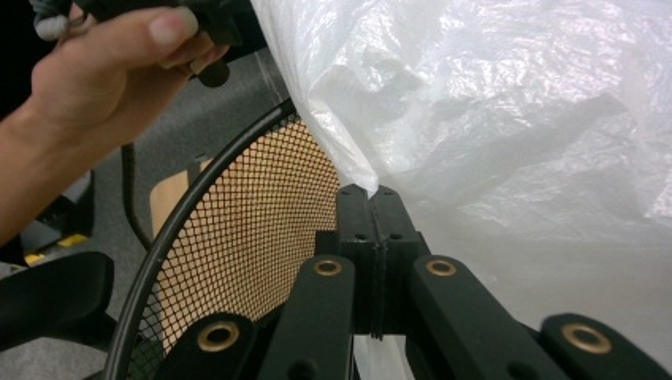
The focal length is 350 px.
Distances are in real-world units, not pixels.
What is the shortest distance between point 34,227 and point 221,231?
125.2 cm

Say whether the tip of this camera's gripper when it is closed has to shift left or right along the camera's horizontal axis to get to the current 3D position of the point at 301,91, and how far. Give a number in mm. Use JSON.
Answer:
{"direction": "left", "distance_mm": 20}

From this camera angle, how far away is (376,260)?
3.09 inches

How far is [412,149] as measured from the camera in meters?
0.114

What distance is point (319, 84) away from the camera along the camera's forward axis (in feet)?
0.361

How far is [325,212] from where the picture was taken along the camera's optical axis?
1.445 ft

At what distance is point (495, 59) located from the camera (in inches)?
4.91

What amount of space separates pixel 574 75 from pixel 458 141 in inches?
1.83

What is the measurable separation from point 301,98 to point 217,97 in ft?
5.154

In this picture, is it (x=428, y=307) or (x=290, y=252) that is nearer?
(x=428, y=307)

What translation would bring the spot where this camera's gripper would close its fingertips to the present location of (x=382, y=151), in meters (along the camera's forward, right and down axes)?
(0.005, 0.007, -0.020)

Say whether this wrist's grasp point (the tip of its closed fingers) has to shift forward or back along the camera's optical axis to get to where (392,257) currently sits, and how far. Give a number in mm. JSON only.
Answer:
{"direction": "back", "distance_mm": 35}

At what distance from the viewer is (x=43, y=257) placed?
4.125 ft

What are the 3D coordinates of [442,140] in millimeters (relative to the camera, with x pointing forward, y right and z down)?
(126, 40, -18)

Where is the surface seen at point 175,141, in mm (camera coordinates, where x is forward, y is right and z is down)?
(1455, -679, -204)

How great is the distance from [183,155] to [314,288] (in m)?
1.485

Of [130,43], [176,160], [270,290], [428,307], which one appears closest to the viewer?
[428,307]

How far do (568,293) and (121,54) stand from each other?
0.248m

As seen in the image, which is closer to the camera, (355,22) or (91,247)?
(355,22)

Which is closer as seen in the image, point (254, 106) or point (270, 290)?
point (270, 290)

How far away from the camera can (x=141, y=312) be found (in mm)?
114

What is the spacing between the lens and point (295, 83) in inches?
4.47

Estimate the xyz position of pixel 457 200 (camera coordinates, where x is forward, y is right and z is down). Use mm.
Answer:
(120, 43, 4)

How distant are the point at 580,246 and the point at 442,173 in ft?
0.214

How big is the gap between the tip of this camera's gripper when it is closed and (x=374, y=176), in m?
0.012

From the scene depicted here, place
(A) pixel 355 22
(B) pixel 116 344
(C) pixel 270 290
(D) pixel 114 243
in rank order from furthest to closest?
(D) pixel 114 243 → (C) pixel 270 290 → (A) pixel 355 22 → (B) pixel 116 344

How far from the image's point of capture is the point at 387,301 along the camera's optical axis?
3.14 inches
